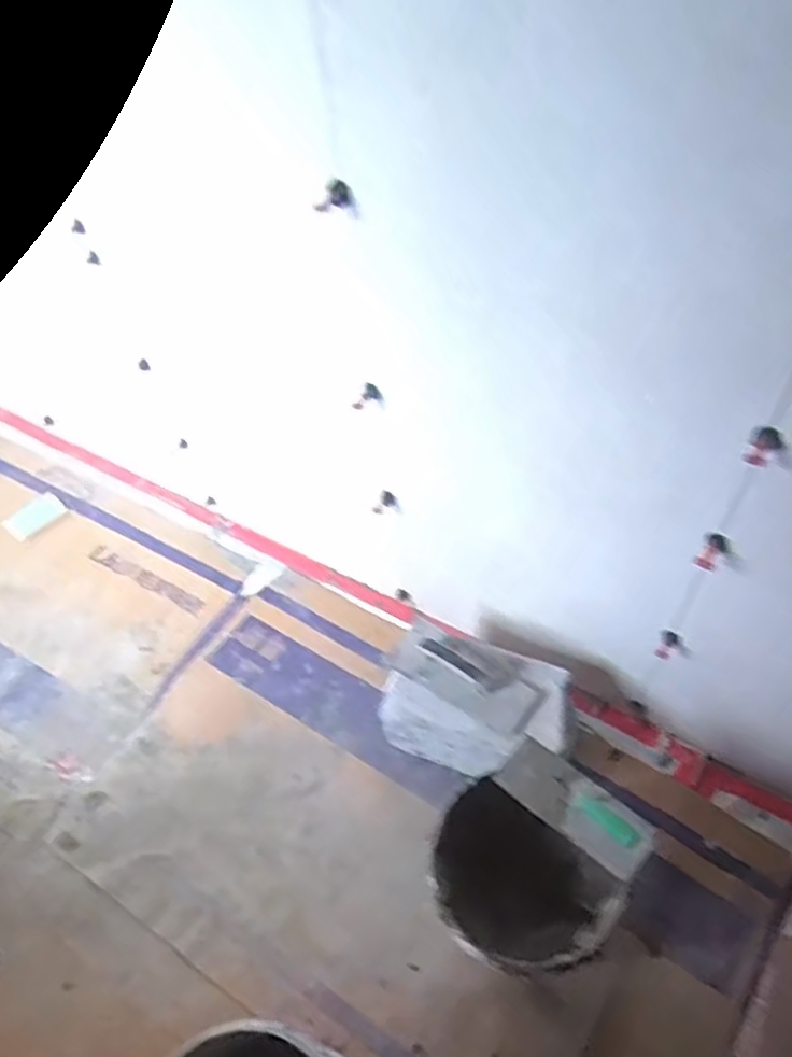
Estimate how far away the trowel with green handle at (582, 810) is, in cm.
109.6
